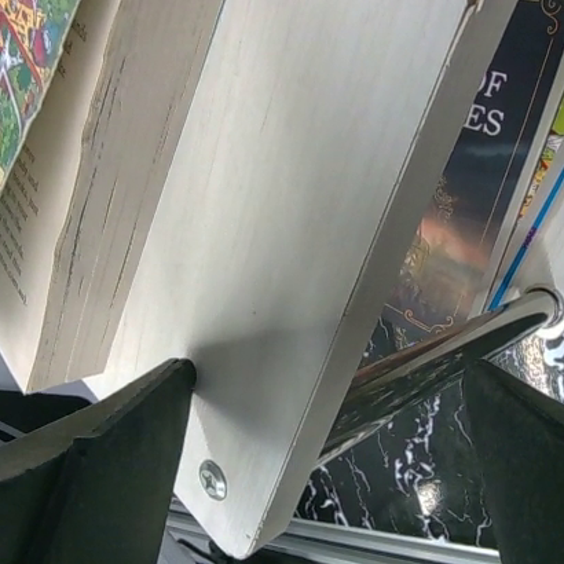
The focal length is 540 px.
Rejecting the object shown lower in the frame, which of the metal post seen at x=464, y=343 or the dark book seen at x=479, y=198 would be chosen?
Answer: the dark book
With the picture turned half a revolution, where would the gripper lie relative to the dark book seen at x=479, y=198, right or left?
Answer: right
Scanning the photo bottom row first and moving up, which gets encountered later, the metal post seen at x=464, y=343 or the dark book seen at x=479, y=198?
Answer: the dark book
